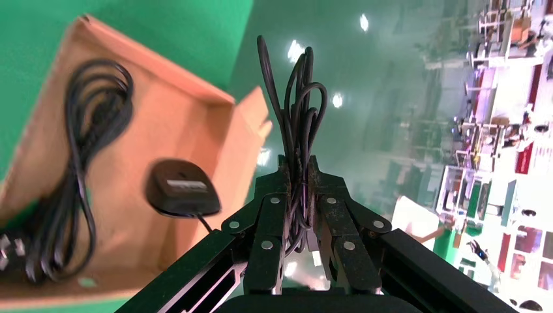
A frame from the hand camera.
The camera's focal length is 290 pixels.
A string stretched from the spot at (526, 163) to the spot at (299, 154) would measure 161 inches.
A string stretched from the spot at (111, 185) to the spot at (415, 251) would measure 13 inches.
A string stretched from the spot at (533, 270) to the spot at (178, 17) would measure 159 inches.
Of the two, the spot at (173, 101) and the spot at (533, 270), the farther is the spot at (533, 270).
